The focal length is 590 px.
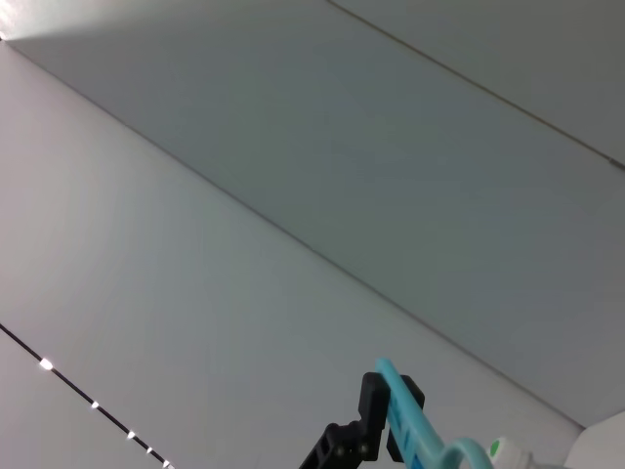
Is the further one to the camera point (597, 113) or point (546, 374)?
point (546, 374)

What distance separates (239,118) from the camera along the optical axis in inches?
30.00

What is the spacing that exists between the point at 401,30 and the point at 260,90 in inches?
8.95

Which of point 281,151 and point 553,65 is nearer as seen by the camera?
point 553,65

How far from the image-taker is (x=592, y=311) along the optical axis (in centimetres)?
61.7

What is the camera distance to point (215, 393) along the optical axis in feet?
2.630

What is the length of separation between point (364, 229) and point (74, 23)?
0.510 metres

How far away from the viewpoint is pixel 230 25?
2.123ft

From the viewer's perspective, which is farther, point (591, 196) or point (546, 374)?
point (546, 374)

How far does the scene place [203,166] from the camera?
0.915m

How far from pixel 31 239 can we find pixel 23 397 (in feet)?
0.777

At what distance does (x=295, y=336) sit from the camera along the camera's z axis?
2.738 ft

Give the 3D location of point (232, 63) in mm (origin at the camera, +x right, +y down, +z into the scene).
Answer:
(-100, -200, 693)

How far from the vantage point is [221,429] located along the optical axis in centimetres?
78.2

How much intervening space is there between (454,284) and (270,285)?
27.5 cm

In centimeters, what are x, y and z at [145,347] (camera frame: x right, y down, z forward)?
(-24.1, 15.6, 83.0)

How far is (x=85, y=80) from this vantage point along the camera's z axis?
37.67 inches
